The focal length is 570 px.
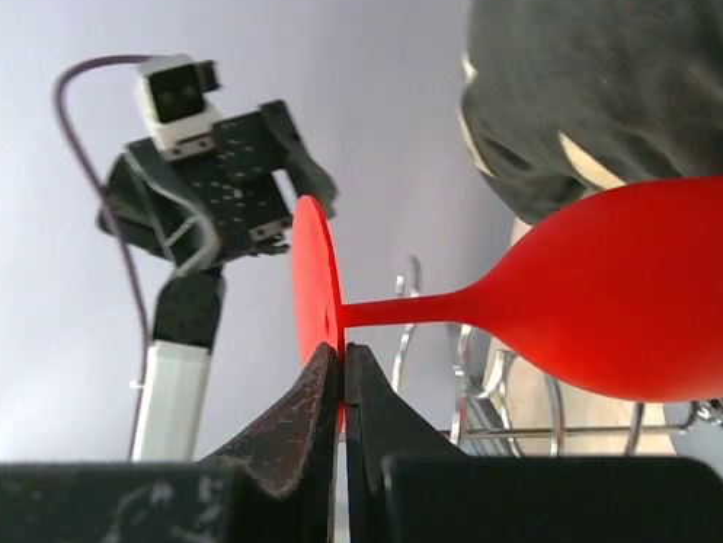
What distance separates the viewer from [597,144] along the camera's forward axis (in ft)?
0.999

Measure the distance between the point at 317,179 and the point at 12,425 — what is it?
754 millimetres

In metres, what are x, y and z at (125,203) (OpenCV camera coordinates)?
(-0.197, -0.057, 0.476)

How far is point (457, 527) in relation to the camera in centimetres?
3.1

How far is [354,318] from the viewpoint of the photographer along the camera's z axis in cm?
15.1

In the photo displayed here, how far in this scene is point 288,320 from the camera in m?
0.853

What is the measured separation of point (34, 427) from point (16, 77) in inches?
20.06

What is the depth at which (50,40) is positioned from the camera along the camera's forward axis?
2.234ft

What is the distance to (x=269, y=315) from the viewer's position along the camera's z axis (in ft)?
2.775

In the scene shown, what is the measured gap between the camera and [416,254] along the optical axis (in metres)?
0.854

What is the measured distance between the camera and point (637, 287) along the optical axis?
0.159 m

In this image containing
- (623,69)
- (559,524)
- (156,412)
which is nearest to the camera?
(559,524)

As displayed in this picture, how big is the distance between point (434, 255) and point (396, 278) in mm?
67

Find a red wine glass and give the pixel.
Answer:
[681,306]

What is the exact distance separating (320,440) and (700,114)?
21.3cm

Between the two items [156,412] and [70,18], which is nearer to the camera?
[156,412]

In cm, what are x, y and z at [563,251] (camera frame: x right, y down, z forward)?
(6.0, -0.6, 17.0)

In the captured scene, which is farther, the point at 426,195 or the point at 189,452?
the point at 426,195
